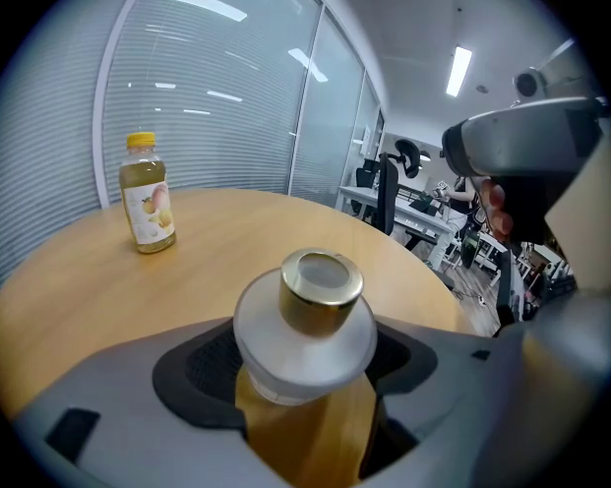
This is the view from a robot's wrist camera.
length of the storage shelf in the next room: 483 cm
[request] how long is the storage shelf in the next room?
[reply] the storage shelf in the next room is 483 cm long.
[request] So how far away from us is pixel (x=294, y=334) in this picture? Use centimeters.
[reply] Pixel (x=294, y=334) sits about 6.9cm away.
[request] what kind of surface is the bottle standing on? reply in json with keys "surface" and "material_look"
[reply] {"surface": "round table", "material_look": "light wood"}
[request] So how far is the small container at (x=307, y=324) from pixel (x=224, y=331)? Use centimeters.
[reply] The distance is about 5.3cm.
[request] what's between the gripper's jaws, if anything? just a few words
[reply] a whitish container with a gold top
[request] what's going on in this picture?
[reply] a gripper is around a frosted white container with a gold top at a round wooden table, with a bottle of yellowish drink nearby and an office in the background.
